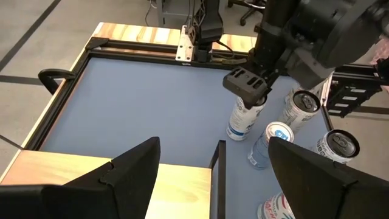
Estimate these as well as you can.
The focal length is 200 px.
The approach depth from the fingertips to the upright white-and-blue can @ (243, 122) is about 0.315 meters.
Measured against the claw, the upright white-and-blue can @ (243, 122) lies right.
